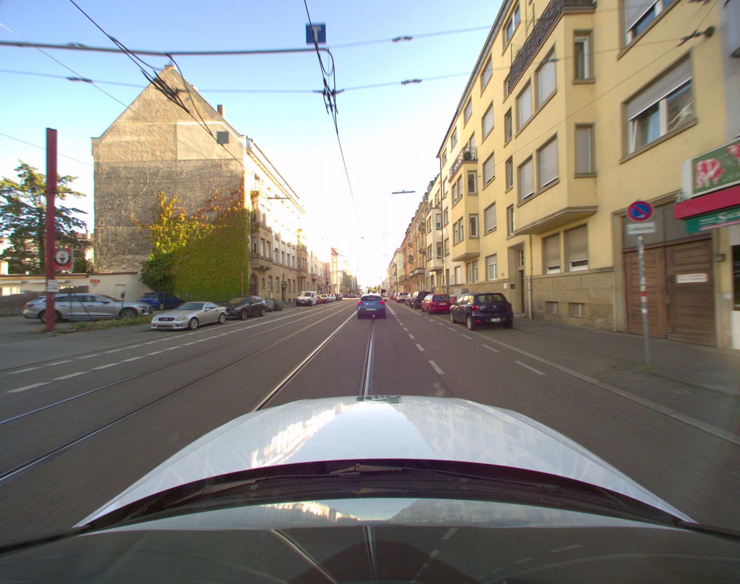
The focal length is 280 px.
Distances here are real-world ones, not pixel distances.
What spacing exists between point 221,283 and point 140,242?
8.93m

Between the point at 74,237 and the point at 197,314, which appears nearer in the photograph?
the point at 197,314

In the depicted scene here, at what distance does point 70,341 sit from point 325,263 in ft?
192

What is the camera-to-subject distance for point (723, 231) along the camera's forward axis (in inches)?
235

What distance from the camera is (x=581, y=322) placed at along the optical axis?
10.2 metres

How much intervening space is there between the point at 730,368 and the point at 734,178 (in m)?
3.31

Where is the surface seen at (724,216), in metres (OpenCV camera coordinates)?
(6.41, -1.35, 5.09)

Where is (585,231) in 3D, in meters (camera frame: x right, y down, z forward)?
(7.68, -2.12, 10.13)

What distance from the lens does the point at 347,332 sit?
10.8m

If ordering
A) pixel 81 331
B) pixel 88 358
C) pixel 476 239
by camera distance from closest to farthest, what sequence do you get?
pixel 88 358
pixel 81 331
pixel 476 239

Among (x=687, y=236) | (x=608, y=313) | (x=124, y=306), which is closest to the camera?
(x=687, y=236)

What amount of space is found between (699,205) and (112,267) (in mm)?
38214

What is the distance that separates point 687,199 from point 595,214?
3.92 metres

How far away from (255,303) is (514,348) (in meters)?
17.3

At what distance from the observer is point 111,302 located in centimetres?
1496

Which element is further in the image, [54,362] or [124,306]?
[124,306]

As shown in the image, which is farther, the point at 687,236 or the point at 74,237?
the point at 74,237

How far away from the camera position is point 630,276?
8.41 m

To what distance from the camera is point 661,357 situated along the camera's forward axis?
5701mm

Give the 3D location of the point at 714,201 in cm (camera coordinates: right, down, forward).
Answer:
(635, -164, 518)

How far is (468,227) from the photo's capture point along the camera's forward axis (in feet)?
65.5

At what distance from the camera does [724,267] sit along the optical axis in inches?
236

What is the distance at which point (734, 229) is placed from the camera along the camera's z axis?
5796 millimetres
